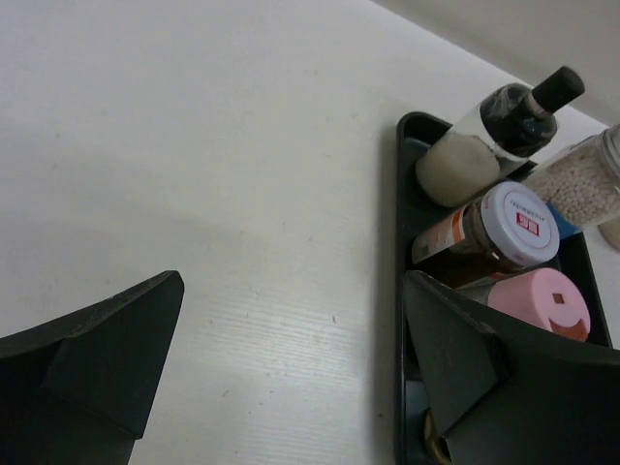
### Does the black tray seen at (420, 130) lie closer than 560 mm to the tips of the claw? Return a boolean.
true

